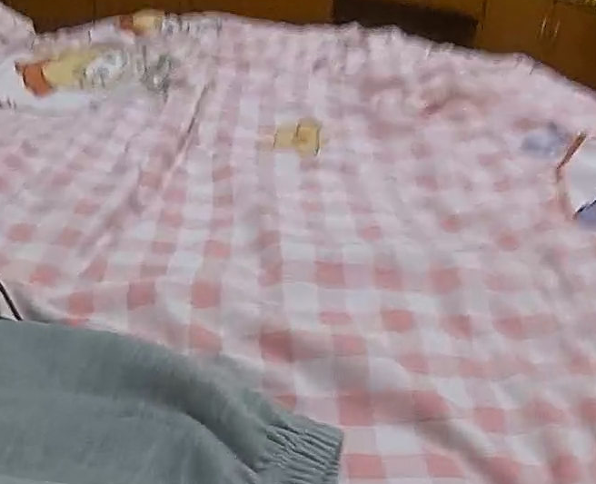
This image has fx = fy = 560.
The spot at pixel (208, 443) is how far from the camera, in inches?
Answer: 8.7 in
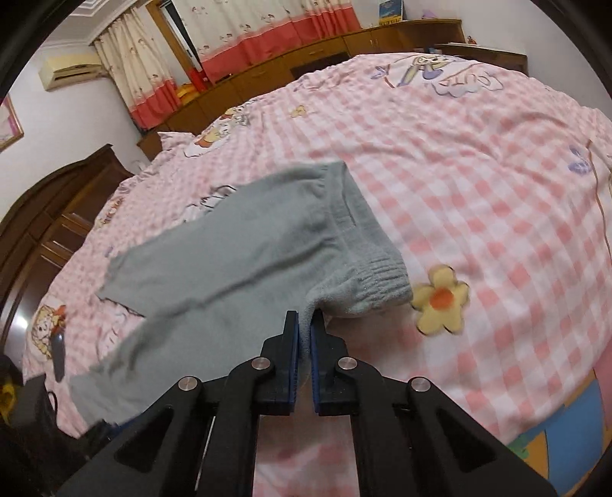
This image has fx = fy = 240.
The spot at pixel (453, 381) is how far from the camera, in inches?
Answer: 4.6 in
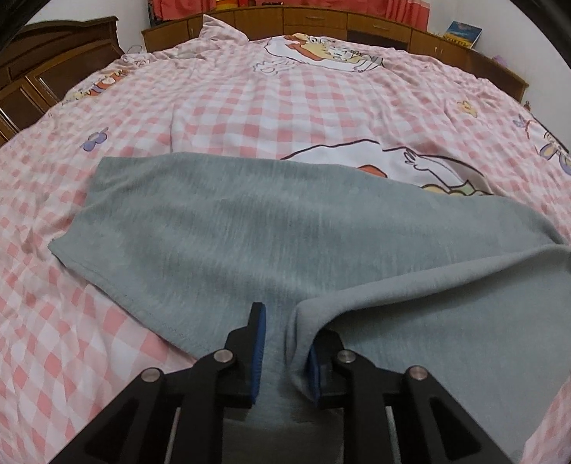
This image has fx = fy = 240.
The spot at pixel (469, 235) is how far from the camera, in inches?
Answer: 5.9 in
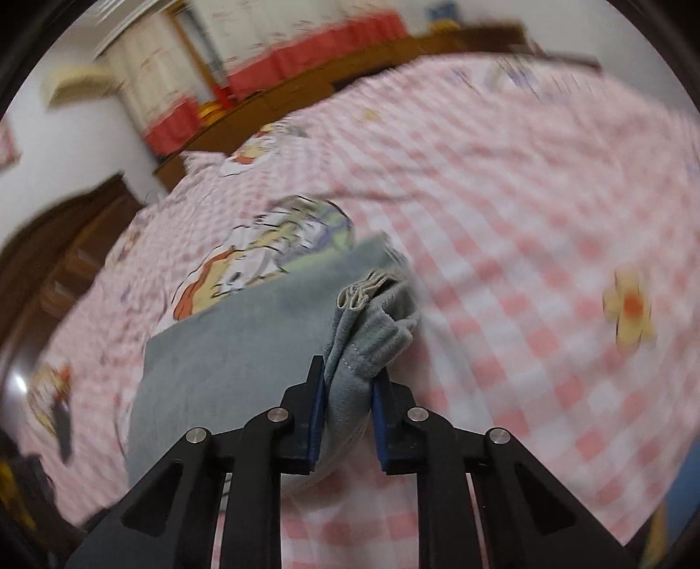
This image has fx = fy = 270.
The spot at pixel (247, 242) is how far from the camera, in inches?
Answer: 14.8 in
